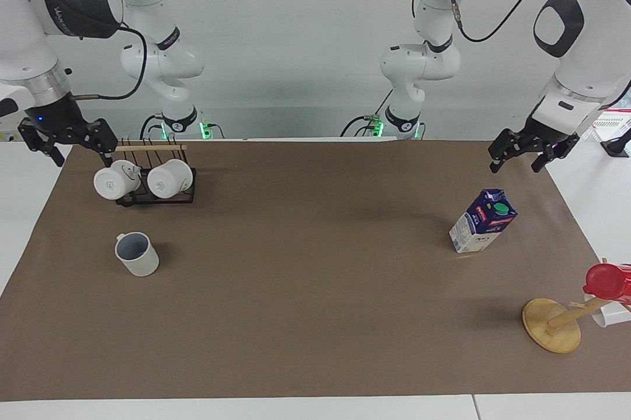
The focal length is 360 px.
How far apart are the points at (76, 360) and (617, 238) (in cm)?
148.3
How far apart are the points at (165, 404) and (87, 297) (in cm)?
33.9
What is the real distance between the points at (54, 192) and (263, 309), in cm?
74.9
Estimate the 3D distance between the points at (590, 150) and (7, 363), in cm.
183.2
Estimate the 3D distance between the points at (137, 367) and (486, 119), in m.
2.080
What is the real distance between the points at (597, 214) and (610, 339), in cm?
40.9
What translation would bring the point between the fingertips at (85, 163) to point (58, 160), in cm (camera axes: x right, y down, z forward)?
-4.2, -0.4, -1.5
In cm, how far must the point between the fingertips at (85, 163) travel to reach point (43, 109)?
16.2
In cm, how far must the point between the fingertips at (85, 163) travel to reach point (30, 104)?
18.5
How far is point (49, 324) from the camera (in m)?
0.861
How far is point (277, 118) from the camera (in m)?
1.950
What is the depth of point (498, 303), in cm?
91.5
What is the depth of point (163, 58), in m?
1.075
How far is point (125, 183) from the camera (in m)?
0.953
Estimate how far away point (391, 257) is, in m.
0.991
